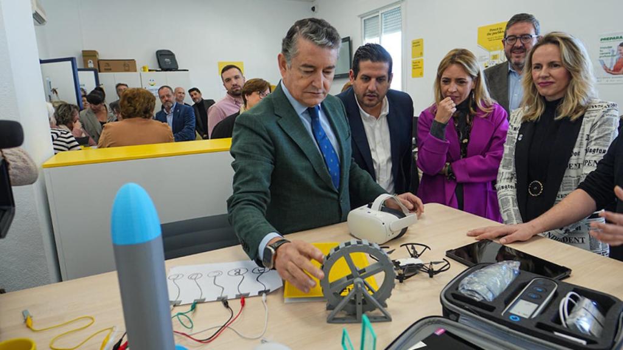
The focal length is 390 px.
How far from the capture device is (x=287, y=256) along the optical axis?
0.89 m

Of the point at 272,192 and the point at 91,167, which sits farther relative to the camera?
the point at 91,167

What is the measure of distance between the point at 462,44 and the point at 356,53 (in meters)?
3.59

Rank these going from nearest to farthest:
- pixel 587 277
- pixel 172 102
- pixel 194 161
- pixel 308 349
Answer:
pixel 308 349, pixel 587 277, pixel 194 161, pixel 172 102

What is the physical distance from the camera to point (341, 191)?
144cm

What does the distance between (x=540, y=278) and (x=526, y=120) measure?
1.10 m

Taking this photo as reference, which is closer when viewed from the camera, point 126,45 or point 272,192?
point 272,192

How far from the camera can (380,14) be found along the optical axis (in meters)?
6.48

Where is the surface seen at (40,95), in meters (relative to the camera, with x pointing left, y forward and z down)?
(1.37, 1.96, -0.40)

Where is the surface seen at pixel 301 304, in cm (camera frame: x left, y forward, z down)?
(2, 94, 31)

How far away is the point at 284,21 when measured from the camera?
8.49m

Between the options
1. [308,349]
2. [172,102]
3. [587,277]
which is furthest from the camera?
[172,102]

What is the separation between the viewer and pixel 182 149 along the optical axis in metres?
2.13

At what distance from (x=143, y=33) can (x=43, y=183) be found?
6434 mm

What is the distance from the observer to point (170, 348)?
470 mm

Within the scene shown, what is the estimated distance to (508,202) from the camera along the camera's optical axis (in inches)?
66.4

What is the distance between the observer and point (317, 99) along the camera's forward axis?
4.34 feet

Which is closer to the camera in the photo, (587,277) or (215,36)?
(587,277)

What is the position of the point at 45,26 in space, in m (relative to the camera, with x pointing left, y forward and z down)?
(4.57, 6.63, -2.55)

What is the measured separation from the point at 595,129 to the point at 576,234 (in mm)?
428

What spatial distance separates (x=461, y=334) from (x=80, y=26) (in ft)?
26.6

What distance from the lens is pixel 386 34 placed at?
21.1ft

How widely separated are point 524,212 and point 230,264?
127cm
